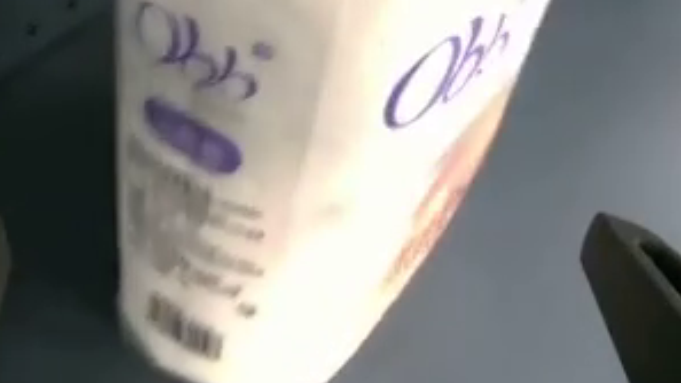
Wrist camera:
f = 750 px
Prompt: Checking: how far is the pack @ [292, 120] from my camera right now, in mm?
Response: 139 millimeters.

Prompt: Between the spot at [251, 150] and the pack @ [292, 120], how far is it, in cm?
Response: 1.2 centimeters.

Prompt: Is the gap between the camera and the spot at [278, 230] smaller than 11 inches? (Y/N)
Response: Y.

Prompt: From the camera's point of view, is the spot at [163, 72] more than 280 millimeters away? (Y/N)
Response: N.

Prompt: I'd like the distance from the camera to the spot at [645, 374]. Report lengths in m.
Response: 0.111 meters.

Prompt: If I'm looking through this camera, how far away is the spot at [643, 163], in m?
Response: 0.340 meters.

